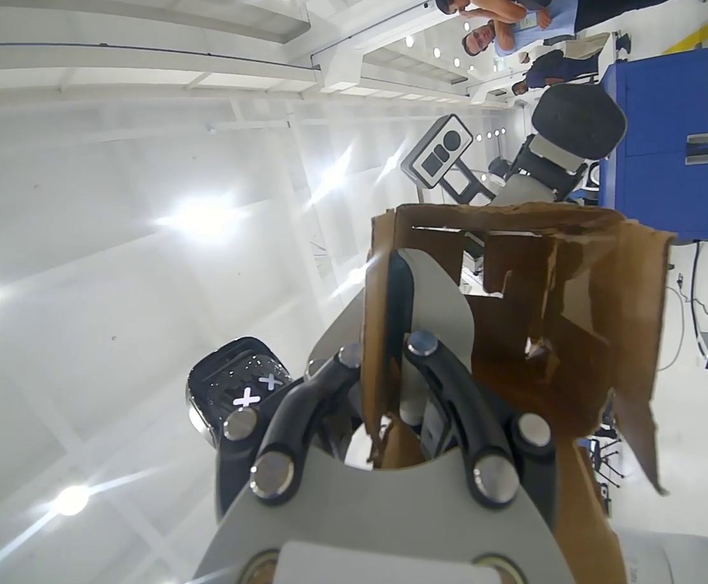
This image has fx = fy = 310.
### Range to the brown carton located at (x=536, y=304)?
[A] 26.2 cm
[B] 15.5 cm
B

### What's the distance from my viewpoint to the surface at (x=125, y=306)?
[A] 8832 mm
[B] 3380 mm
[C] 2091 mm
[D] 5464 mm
B

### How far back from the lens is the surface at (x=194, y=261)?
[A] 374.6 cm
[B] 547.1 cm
A

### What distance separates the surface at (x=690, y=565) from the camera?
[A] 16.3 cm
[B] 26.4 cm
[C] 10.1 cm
B

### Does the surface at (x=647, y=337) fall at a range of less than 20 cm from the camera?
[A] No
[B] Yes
B

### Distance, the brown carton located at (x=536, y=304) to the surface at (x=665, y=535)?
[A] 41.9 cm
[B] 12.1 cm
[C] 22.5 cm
A

